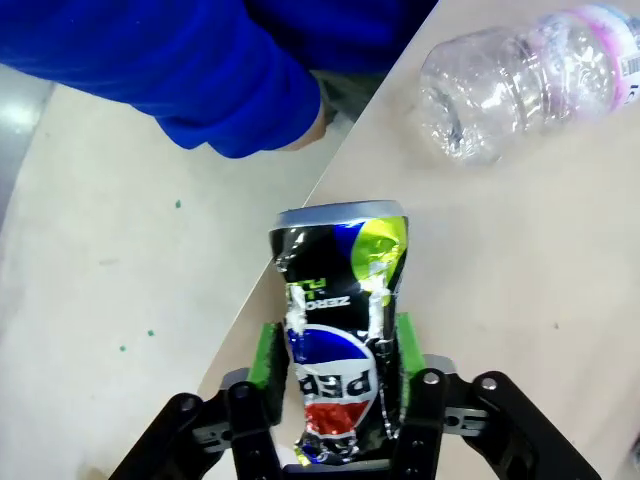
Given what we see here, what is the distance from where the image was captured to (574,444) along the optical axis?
17.3 centimetres

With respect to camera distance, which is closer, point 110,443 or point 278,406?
point 278,406

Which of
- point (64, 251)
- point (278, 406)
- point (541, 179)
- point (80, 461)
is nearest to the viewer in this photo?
point (278, 406)

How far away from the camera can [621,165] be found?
152 millimetres

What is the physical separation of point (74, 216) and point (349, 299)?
1.191 meters

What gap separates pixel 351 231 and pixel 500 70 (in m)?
0.080

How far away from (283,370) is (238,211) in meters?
0.882

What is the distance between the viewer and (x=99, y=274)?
3.298 ft

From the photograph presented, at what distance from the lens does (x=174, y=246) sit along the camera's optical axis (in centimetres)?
98.7

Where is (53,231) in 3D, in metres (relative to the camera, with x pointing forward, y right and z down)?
(0.992, -0.901, -0.048)

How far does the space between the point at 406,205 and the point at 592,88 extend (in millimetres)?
97

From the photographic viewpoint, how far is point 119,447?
108.9 cm

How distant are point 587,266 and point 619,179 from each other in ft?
0.181

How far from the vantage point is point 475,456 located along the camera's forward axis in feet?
0.565

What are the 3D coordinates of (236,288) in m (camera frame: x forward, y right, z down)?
(0.998, -0.236, 0.121)

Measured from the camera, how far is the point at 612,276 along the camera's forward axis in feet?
0.523

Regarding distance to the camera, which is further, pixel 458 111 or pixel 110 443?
pixel 110 443

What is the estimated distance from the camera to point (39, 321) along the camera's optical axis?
103.5 centimetres

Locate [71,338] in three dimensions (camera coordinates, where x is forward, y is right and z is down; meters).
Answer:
(1.039, -0.877, 0.327)

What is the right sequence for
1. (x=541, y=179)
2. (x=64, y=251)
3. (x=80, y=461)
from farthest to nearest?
(x=80, y=461) > (x=64, y=251) > (x=541, y=179)

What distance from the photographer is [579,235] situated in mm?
157

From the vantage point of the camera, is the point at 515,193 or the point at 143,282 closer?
the point at 515,193

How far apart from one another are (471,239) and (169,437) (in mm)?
144
